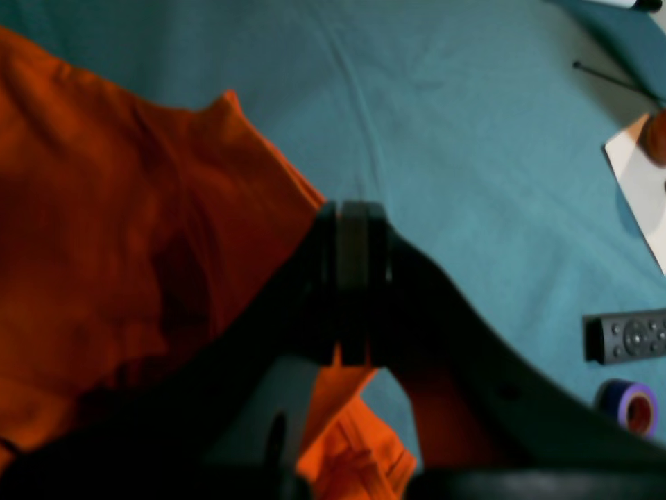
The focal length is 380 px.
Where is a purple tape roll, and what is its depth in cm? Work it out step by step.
Location: (626, 403)
Endpoints: (599, 399), (657, 413)
Size in pixels = sqrt((657 - 599)^2 + (413 - 399)^2) = 60 px
Actual size ≈ 5.2 cm
Depth = focal length * actual size / size in pixels = 380 * 5.2 / 60 = 32.9 cm
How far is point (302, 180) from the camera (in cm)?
22.4
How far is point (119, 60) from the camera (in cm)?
19.3
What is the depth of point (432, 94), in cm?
26.9
